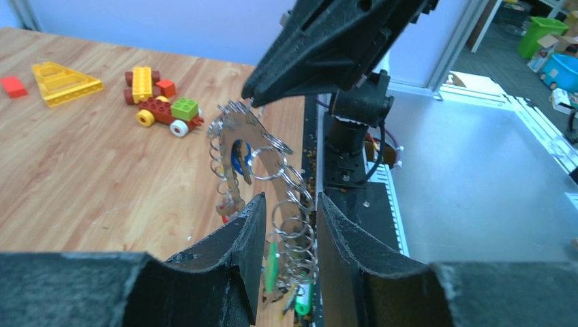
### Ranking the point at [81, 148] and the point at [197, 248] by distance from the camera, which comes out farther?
the point at [81, 148]

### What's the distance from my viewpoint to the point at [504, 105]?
roughly 29.8 inches

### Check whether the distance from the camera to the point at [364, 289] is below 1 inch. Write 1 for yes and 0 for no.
0

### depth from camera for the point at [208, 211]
roughly 15.7 inches

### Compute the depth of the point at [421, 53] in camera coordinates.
roughly 27.9 inches

